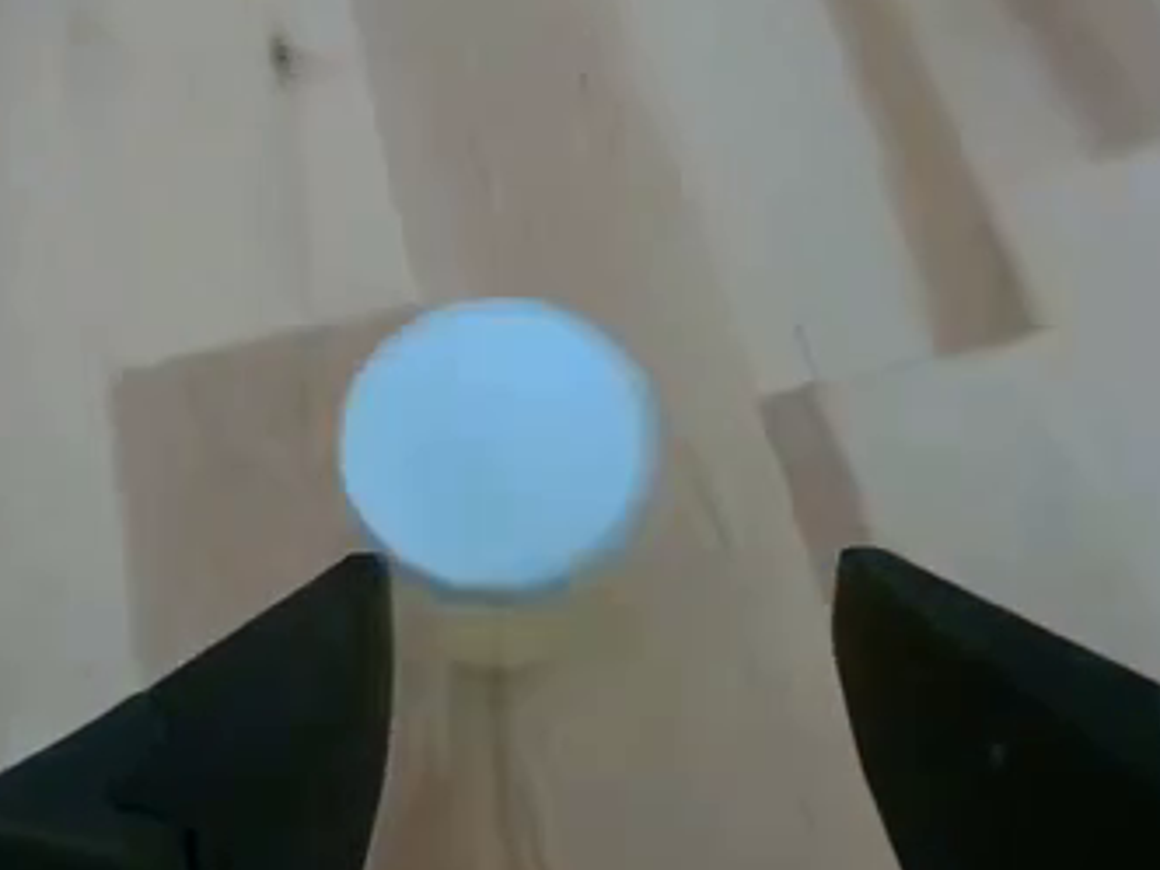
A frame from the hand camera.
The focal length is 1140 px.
I'd like the distance from the camera to the bottle. (Unit: millimetres) Roughly is fine. Return JSON.
Answer:
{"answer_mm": 96}
The bottle width, in millimetres? Roughly is fine. Return JSON.
Answer:
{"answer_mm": 27}
